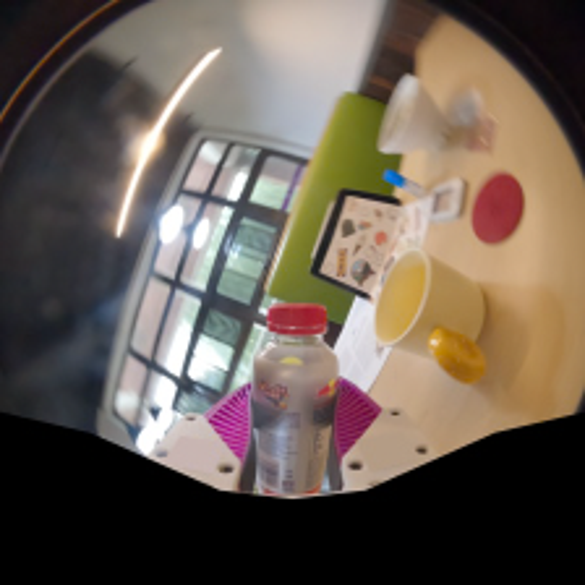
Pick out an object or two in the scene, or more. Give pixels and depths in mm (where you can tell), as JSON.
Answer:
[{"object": "green wall panel", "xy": [319, 163], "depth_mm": 999}, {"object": "clear plastic water bottle", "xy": [291, 393]}, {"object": "pink round coaster", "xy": [497, 212]}, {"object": "picture card", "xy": [366, 244], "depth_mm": 508}, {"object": "white table", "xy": [536, 327]}, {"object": "yellow mug", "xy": [432, 306], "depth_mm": 143}]

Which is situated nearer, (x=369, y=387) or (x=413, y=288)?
(x=413, y=288)

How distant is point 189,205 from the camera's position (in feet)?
9.307

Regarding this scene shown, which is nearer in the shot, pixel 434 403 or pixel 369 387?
pixel 434 403

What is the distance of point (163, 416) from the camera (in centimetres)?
207.0

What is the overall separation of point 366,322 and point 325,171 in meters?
0.848

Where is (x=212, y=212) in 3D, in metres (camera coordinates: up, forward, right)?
(1.077, 2.872, -1.115)

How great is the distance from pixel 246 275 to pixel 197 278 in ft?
2.344

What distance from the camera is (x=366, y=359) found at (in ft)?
1.300

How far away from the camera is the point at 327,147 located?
0.976 metres

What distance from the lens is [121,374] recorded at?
275.2cm

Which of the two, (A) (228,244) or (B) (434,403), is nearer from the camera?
(B) (434,403)

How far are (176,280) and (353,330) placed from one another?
300.5 cm

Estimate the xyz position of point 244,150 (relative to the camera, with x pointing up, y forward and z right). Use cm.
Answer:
(200.3, 273.8, -70.7)

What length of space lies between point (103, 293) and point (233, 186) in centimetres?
233.7

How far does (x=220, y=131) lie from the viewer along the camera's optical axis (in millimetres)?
2463

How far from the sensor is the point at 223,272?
2.954 metres

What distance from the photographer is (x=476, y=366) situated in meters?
0.107
